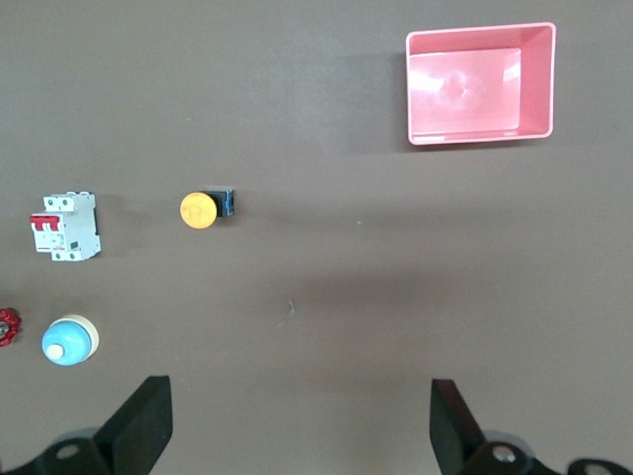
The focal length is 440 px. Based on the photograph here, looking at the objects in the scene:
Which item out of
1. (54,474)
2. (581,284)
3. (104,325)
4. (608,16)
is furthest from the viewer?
(104,325)

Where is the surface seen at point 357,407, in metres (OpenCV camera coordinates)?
(0.055, 0.227, 0.592)

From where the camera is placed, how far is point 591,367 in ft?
1.814

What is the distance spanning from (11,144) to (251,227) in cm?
31.2

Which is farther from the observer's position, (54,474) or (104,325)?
(104,325)

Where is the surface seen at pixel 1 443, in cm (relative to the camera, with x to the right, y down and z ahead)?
(-45.1, 29.6, 65.3)

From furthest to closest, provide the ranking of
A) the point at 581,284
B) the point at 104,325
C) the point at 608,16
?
the point at 104,325 → the point at 581,284 → the point at 608,16

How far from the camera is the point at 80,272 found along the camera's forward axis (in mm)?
584

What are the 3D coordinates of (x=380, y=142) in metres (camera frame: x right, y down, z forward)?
(0.075, -0.112, 0.515)

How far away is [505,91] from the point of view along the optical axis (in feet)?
1.609

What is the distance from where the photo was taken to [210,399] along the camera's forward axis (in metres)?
0.609

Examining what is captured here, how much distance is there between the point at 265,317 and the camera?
57.6 cm

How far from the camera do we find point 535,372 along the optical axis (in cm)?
56.1

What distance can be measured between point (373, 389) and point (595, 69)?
471mm

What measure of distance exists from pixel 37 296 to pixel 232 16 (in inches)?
17.26

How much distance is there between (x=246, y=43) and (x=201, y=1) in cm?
6.8

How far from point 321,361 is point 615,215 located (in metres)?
0.406

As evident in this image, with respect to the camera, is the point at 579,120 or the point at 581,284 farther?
the point at 581,284

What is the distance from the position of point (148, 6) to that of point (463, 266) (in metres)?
0.480

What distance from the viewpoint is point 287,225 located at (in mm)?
547

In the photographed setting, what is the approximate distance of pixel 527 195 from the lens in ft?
1.686

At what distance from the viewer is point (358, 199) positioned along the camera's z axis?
1.745ft

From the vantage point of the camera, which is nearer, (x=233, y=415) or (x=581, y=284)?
(x=581, y=284)
